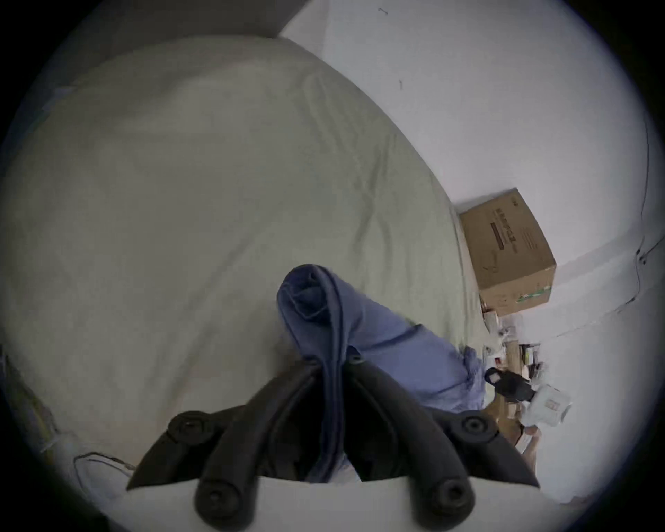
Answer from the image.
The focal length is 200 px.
Guess how far the spot at [396, 115] is from the lens. No need to be exact. Answer: 0.76 m
i need the depth for the spot at [445, 179]
No need to be exact. Answer: 1.01 m
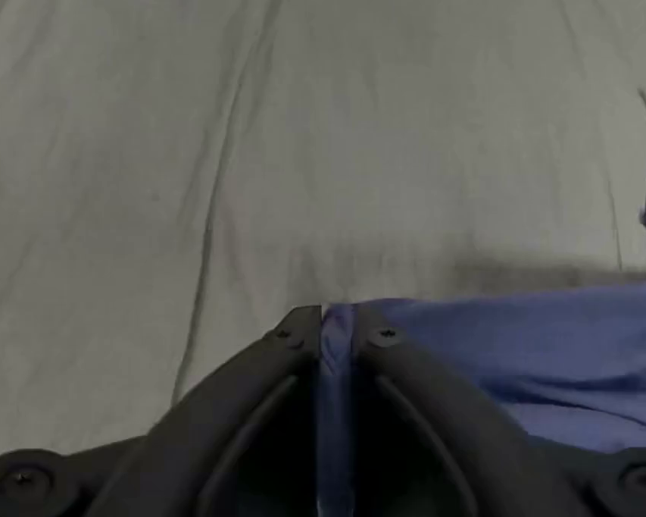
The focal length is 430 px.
Guess how far the spot at [639, 194] is from the lens. No need to be exact. Answer: 0.27 m
i need the depth for the spot at [5, 160]
No need to be exact. Answer: 0.24 m
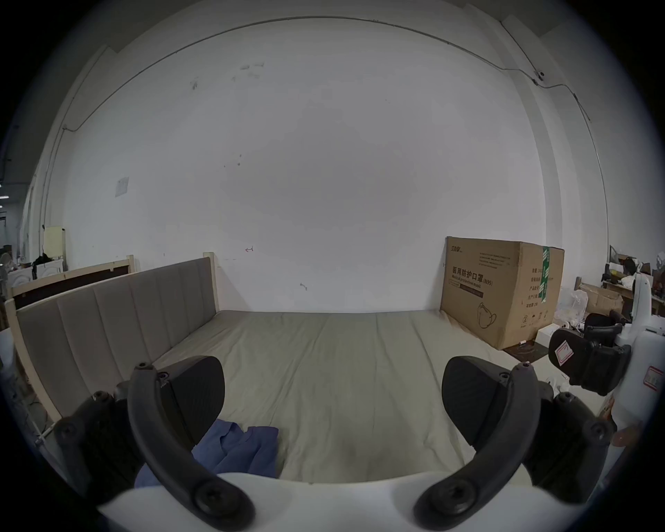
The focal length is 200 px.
Guess how far the spot at [271, 341] is from the lens. No need to be exact. Answer: 0.82 m
i need the depth for the spot at [265, 232]
No need to be exact. Answer: 1.12 m
